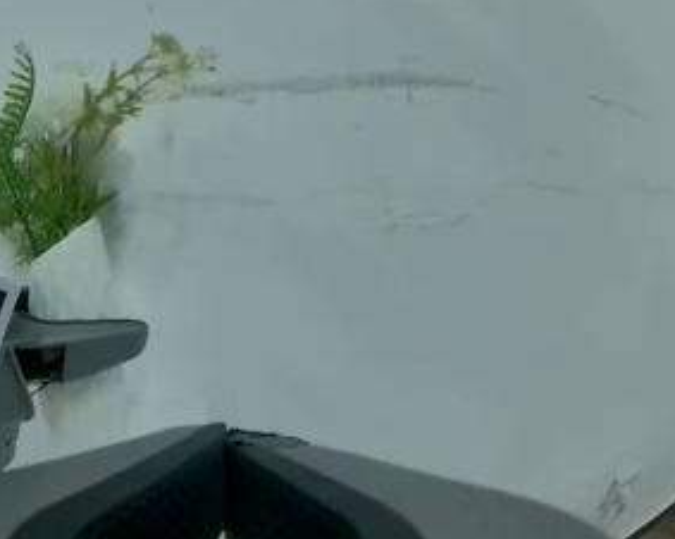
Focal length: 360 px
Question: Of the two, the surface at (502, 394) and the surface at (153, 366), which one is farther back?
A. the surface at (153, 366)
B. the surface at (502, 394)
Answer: B

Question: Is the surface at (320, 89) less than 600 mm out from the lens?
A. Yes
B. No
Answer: A

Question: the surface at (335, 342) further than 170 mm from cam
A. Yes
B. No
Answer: A

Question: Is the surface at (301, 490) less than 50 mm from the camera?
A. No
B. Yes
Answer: A

